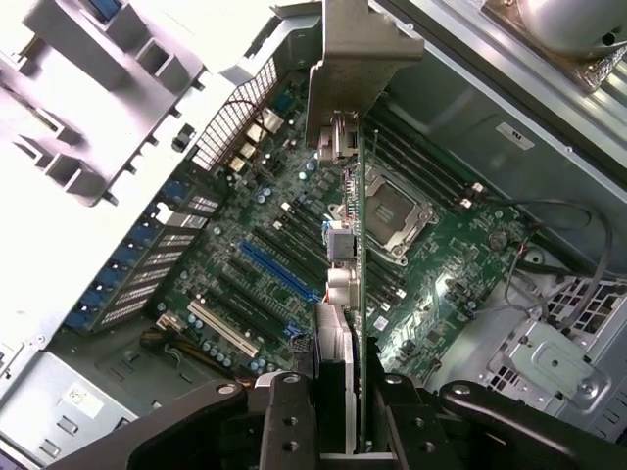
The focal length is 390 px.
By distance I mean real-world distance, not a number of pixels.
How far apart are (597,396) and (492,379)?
0.10 metres

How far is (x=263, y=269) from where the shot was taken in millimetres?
409

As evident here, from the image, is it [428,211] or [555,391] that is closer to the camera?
[555,391]

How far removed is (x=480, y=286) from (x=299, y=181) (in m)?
0.22

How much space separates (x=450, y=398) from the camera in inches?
3.99

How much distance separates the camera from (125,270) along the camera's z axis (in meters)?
0.30

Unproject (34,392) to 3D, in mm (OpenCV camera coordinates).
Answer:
(-193, 106, 264)

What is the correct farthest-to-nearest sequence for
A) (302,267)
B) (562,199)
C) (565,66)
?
(565,66), (302,267), (562,199)

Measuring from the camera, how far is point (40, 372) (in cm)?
26.4

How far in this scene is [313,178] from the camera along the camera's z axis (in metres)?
0.41

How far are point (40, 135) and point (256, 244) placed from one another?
26.7cm

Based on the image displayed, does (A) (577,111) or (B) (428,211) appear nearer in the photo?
(B) (428,211)

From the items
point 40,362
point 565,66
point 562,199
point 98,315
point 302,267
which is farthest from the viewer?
point 565,66

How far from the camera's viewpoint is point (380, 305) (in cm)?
40.3

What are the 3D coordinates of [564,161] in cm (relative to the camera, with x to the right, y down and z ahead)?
(18.1, -5.7, 27.3)

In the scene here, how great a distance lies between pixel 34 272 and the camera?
1.389ft

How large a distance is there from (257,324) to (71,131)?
0.29m

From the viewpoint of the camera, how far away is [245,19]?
42.7 centimetres

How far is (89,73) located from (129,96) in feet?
0.16

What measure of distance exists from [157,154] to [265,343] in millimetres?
230

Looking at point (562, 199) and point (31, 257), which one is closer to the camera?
point (562, 199)

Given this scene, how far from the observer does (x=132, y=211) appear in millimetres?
259

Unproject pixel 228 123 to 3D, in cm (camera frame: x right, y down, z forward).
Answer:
(-7.3, -10.1, 33.5)
